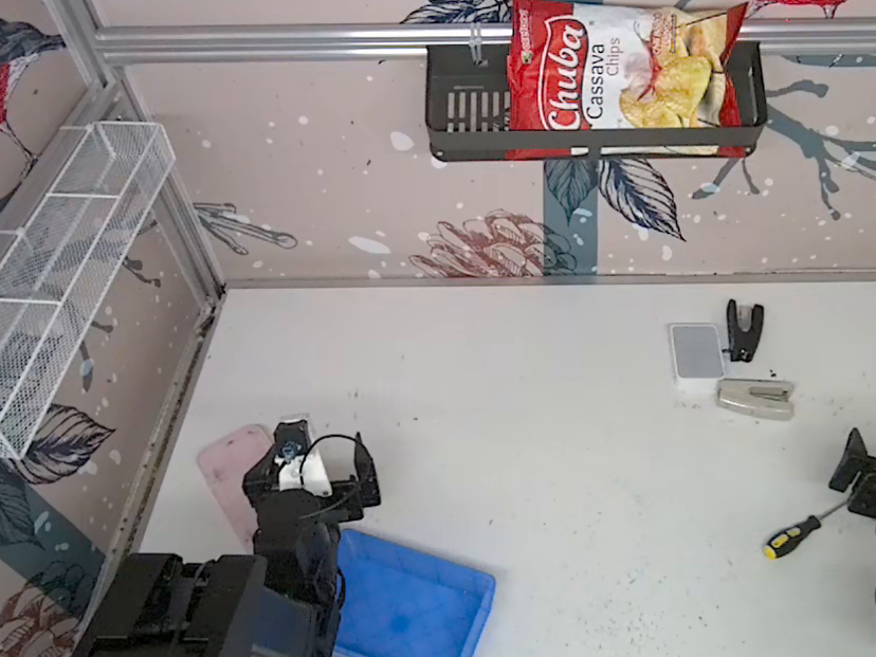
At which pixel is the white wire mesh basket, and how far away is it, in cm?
(41, 275), 80.8 cm
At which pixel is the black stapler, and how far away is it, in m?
(742, 341), 1.134 m
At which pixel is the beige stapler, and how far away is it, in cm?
(766, 398), 106.2 cm
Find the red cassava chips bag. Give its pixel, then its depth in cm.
(576, 65), 89.2 cm
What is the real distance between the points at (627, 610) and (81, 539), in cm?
67.2
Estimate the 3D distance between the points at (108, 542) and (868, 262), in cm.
119.3
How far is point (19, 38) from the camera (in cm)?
84.6
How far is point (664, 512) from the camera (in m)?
0.97
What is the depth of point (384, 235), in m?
1.21
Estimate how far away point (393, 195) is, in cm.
115.0
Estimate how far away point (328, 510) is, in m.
0.82
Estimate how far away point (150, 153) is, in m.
0.89
